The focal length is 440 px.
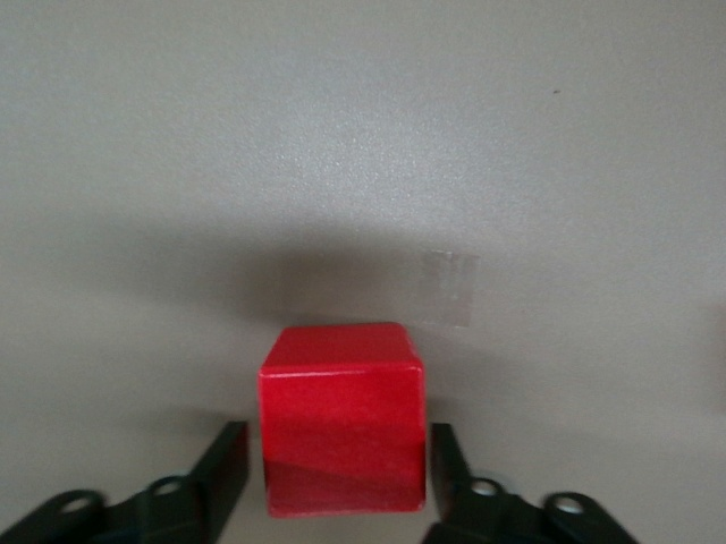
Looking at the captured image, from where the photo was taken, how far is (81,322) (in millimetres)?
170

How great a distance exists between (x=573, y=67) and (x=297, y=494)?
0.181 meters

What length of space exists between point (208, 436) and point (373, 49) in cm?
16.5

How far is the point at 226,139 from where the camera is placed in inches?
6.43

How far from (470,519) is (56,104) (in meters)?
0.190

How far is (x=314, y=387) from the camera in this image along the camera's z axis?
131mm

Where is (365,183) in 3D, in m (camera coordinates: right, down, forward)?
(0.000, -0.036, 0.168)

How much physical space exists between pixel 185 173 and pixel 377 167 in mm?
72

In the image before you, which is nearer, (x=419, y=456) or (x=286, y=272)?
(x=419, y=456)

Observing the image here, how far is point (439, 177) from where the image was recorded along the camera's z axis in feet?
0.556

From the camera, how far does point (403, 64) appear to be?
0.163 meters

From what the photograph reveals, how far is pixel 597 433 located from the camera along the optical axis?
18.8 cm

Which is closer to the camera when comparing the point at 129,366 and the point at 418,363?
the point at 418,363

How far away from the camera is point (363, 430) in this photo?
13.3cm

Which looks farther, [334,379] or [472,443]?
[472,443]

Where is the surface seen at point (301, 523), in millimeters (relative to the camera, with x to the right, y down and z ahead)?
(-28, 105, 187)

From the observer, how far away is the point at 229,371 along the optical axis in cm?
17.6

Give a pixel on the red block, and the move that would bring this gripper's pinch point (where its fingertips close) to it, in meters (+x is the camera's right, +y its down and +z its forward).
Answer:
(343, 417), offset (0.003, -0.020, -0.032)
